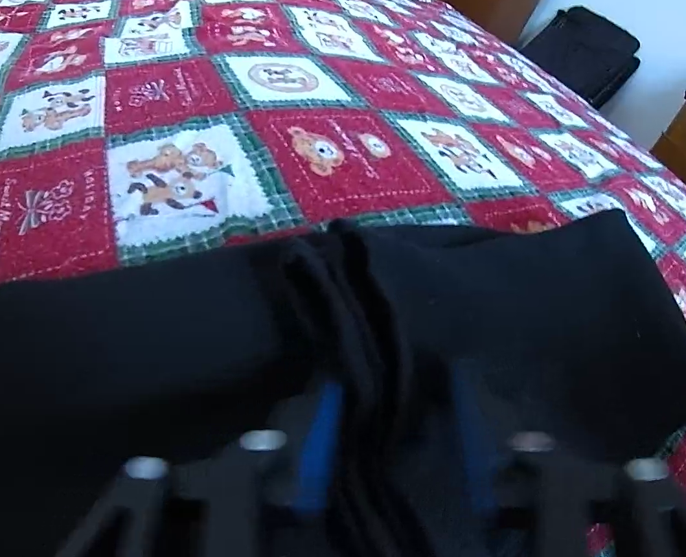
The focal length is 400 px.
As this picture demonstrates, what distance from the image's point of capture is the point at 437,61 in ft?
1.40

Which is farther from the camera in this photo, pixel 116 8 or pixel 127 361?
pixel 116 8

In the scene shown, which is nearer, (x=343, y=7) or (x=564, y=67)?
(x=343, y=7)

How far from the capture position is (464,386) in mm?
95

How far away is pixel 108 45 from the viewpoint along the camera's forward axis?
0.25 meters

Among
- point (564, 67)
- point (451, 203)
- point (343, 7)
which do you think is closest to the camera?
point (451, 203)

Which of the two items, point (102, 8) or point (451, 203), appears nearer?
point (451, 203)

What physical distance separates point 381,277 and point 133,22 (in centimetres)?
36.8

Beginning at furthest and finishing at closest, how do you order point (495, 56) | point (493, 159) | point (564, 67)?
point (564, 67) > point (495, 56) > point (493, 159)

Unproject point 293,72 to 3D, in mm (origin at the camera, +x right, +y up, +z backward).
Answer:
(-42, 156, -274)

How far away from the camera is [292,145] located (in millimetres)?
210

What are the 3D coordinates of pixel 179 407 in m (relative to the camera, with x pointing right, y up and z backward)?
(-0.050, -0.039, -0.108)

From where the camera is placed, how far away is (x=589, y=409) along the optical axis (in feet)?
0.46

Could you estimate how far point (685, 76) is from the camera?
4.096 ft

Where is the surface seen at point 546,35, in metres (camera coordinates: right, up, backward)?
(1.138, 1.421, -1.763)

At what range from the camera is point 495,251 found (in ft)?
0.55

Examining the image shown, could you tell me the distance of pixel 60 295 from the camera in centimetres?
11.2

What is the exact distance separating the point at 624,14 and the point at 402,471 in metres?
2.50

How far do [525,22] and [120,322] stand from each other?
2.64 metres

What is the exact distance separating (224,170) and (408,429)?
0.14 meters

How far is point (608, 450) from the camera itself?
134 millimetres

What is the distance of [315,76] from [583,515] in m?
0.31
